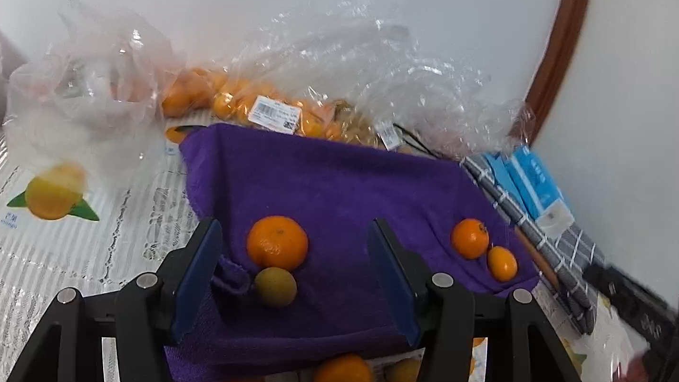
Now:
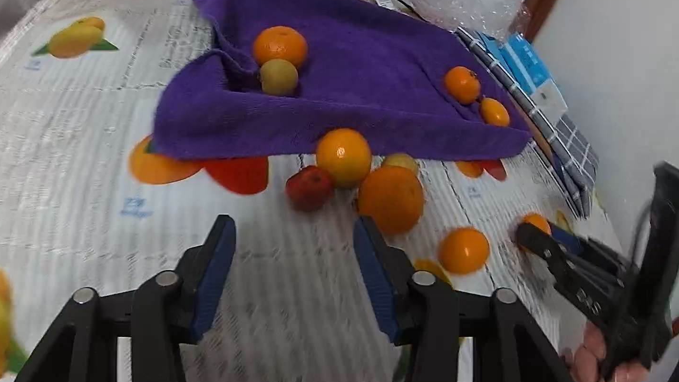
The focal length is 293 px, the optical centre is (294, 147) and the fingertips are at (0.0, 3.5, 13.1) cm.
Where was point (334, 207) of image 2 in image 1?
out of view
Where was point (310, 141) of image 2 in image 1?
[309, 367]
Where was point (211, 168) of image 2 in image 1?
out of view
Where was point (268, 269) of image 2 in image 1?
out of view
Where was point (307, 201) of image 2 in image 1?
out of view
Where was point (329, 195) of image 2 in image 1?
out of view
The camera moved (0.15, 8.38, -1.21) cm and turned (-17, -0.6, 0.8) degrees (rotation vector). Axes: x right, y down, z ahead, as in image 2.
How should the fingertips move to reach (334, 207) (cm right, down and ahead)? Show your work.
In image 1: out of view, so can't triangulate
Depth ≈ 16.6 cm
Right of the camera = (x − centre x) × depth / focal length = (334 − 294) × 16.6 / 293 = 2.3 cm
Down from the camera = (y − centre y) × depth / focal length = (207 − 147) × 16.6 / 293 = 3.4 cm
From the fingertips = (right, down, depth) − fingertips = (2.3, 3.4, 16.6) − (0.0, 3.5, 13.1) = (2.3, -0.1, 3.5) cm
Would the fingertips close on that exact spot? no
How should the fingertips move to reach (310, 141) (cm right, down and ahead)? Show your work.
In image 1: (309, 367)
Lens distortion: too large to triangulate
Depth ≈ 17.6 cm
Right of the camera = (x − centre x) × depth / focal length = (310 − 294) × 17.6 / 293 = 1.0 cm
Down from the camera = (y − centre y) × depth / focal length = (141 − 147) × 17.6 / 293 = -0.4 cm
From the fingertips = (right, down, depth) − fingertips = (1.0, -0.4, 17.6) − (0.0, 3.5, 13.1) = (1.0, -3.9, 4.5) cm
Would the fingertips close on that exact spot? no
